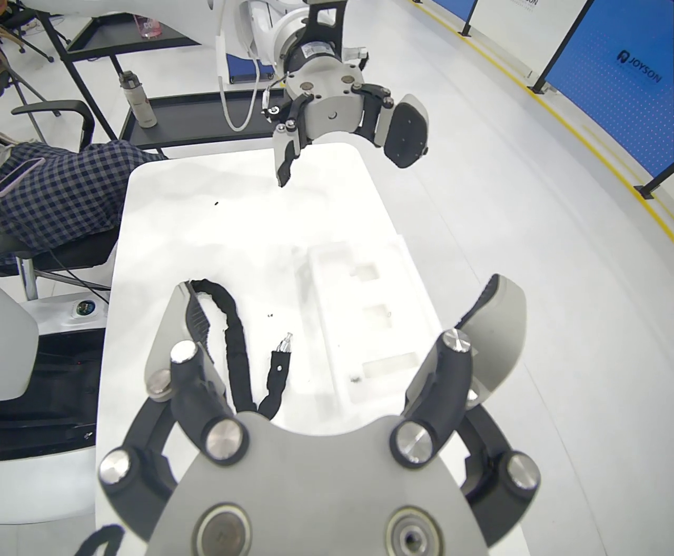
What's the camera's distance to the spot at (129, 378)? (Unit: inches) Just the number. 15.7
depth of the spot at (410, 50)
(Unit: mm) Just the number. 2490
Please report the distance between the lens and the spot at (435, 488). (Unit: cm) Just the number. 5.2
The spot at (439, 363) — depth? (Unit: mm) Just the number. 75
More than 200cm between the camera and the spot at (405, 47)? Yes
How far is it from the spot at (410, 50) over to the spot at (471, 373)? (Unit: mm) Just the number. 3413
